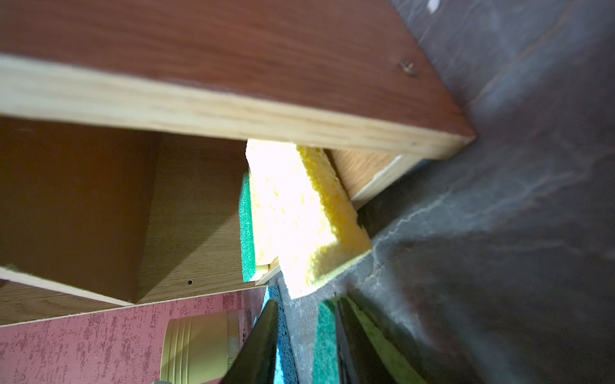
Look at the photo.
What's the camera's distance to point column 465, row 14?
=> 7.4 centimetres
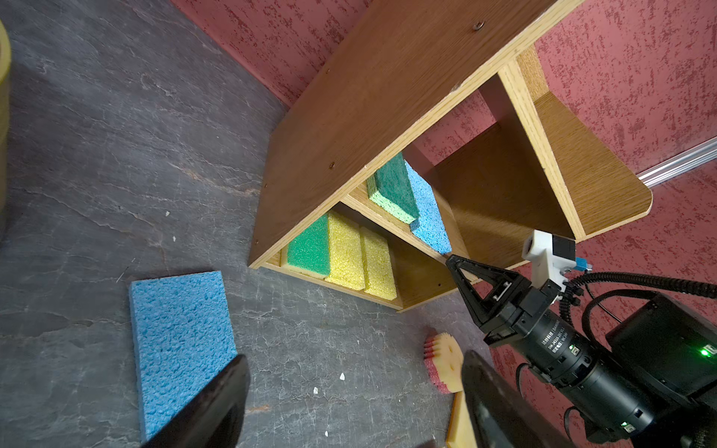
What's the camera's distance to point column 652, row 311?
=> 21.5 centimetres
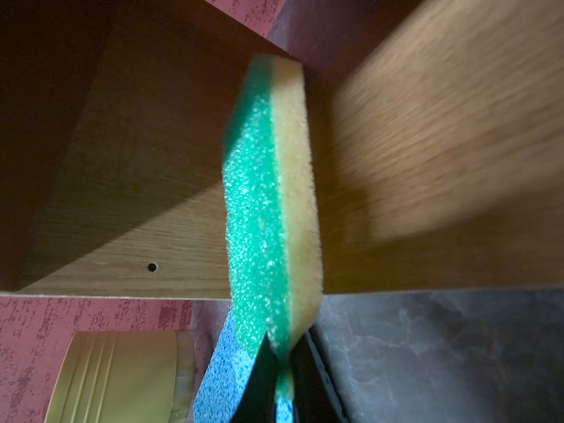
What's the camera's distance to point column 512, row 374?
=> 8.3 centimetres
